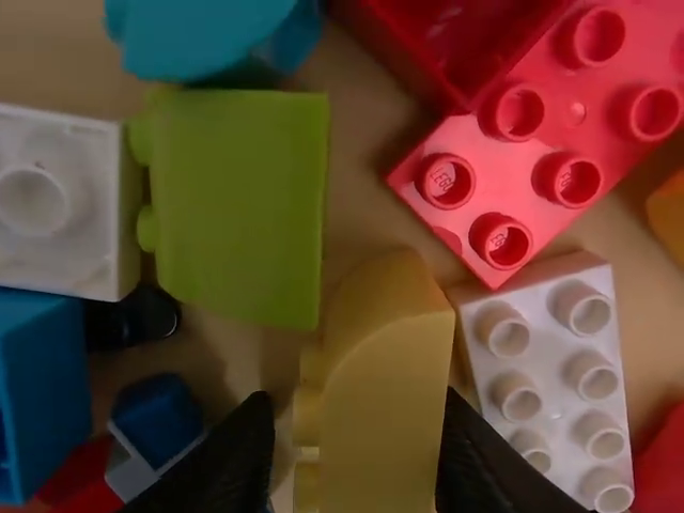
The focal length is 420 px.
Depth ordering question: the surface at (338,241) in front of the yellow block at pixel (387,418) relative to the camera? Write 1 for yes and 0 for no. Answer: 0
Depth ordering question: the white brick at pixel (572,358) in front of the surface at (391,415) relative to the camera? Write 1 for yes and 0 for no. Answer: 0
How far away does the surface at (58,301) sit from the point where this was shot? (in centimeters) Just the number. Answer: 7.5
